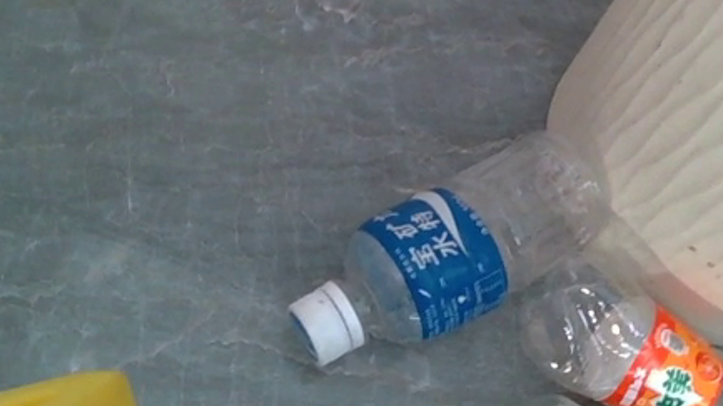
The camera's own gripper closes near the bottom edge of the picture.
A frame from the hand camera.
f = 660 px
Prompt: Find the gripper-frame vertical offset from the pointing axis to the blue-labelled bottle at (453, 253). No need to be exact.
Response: Down 0.09 m.

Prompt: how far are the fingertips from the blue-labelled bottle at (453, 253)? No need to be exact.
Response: 0.19 m.

